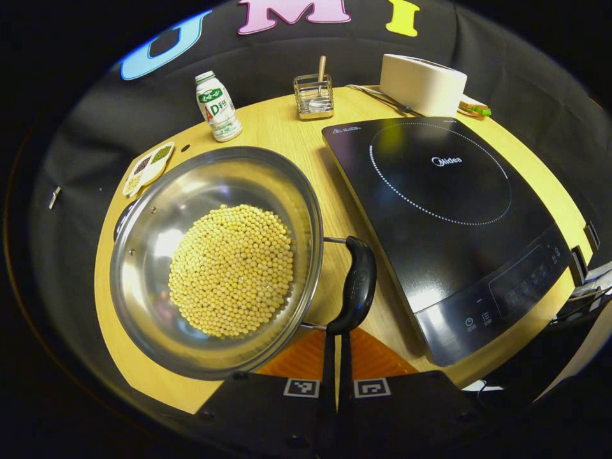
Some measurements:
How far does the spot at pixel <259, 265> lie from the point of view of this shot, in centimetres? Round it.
Roughly 21 centimetres.
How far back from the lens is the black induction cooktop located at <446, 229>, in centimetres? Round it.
15 centimetres or so.
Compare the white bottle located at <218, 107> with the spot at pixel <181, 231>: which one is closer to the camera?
Going with the spot at pixel <181, 231>.
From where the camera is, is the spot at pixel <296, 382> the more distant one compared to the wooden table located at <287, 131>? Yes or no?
no
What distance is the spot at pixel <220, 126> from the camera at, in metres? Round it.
It's about 0.35 metres away.
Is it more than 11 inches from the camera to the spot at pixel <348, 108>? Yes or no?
yes
